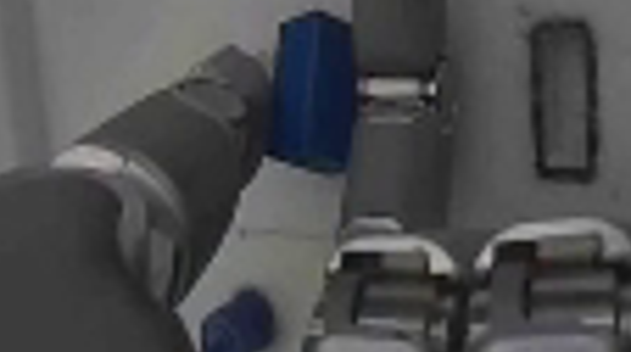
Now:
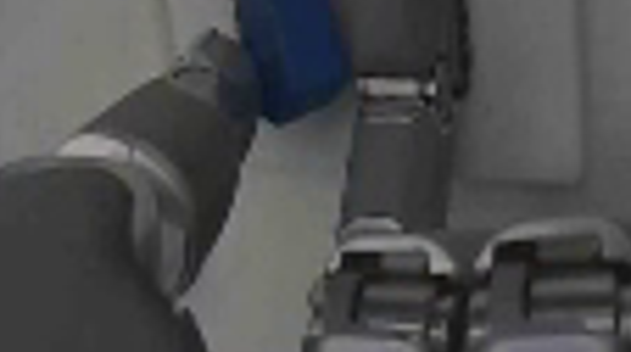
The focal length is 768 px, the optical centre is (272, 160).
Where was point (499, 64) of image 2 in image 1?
[628, 150]
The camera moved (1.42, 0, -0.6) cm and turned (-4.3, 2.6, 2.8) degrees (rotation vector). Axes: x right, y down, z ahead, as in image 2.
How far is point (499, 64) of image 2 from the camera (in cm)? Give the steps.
Same point in image 1: (628, 150)
Lens distortion: too large to triangulate
Depth ≈ 12.5 cm
